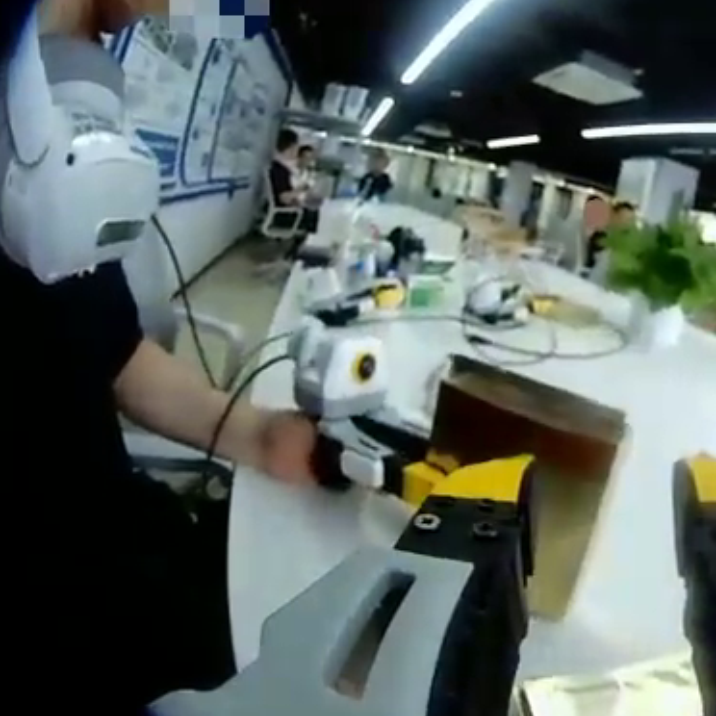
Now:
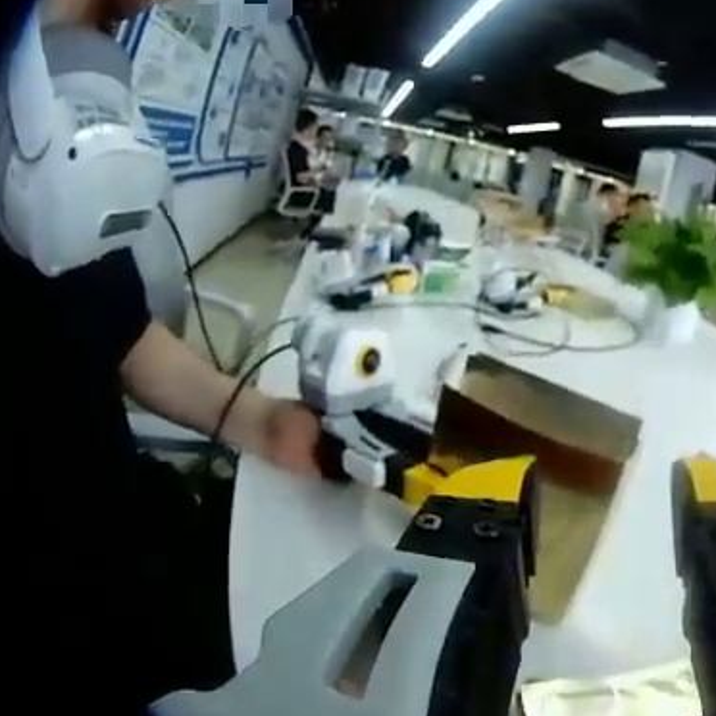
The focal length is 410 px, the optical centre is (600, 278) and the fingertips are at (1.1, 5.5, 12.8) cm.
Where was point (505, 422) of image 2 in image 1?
[506, 416]
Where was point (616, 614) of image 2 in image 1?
[616, 611]
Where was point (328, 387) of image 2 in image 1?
[325, 392]
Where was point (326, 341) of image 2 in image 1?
[322, 348]
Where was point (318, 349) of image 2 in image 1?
[315, 355]
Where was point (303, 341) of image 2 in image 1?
[299, 349]
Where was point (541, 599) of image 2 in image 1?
[540, 598]
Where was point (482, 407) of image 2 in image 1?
[482, 401]
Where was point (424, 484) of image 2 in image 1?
[424, 480]
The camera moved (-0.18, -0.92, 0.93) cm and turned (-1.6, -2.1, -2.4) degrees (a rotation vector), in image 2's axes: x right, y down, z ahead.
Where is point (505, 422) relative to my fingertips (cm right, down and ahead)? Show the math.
In image 1: (506, 416)
Lens distortion: small
With the camera's turn undone = (506, 416) rotated by (1.6, 2.1, 2.4) degrees = (517, 399)
Shift in y = 399 - 422 = -23 px
Pixels from centre = 399 - 278 = 121 px
Depth = (focal length * move down - pixels from centre * move ahead) / shift = (410 * (-0.92) - 121 * 0.93) / (-23) = (-377.2 - 112.53) / (-23) = -489.73 / (-23) = 21.3 cm
Right of the camera: about -5.3 cm
Down from the camera: about 8.0 cm
From the fingertips = (right, down, depth) - fingertips = (-5.3, 8.0, 21.3) - (1.1, 5.5, 12.8) = (-6.4, 2.5, 8.5) cm
Between the fingers? no
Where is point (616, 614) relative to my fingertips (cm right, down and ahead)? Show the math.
In image 1: (616, 611)
Lens distortion: too large to triangulate
Depth: about 23.6 cm
Right of the camera: about 1.3 cm
Down from the camera: about 26.0 cm
From the fingertips = (right, down, depth) - fingertips = (1.3, 26.0, 23.6) - (1.1, 5.5, 12.8) = (0.2, 20.5, 10.8) cm
Between the fingers? no
